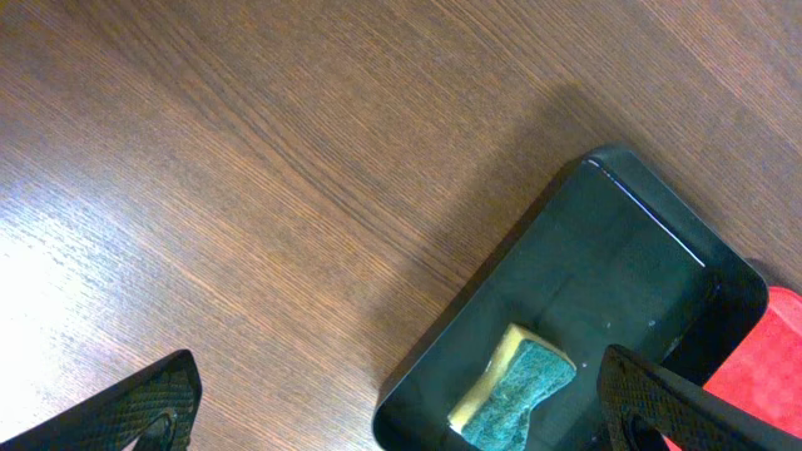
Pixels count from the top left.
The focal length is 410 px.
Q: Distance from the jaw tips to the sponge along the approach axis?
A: 0.151 metres
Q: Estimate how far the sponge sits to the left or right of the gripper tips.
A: Right: 0.094 metres
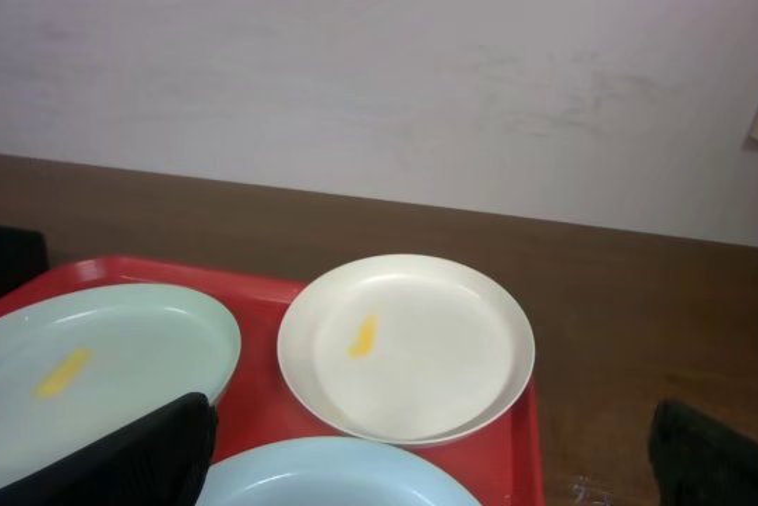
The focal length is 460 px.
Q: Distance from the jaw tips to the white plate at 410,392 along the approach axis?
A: 0.178 metres
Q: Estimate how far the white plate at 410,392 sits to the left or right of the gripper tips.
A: Left: 0.015 metres
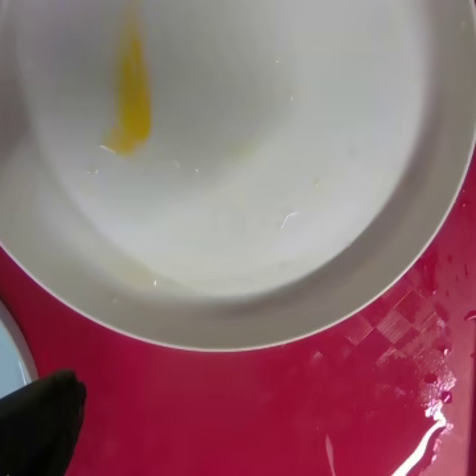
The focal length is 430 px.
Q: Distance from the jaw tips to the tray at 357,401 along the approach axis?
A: 0.079 metres
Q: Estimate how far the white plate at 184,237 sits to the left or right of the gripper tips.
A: Left: 0.042 metres
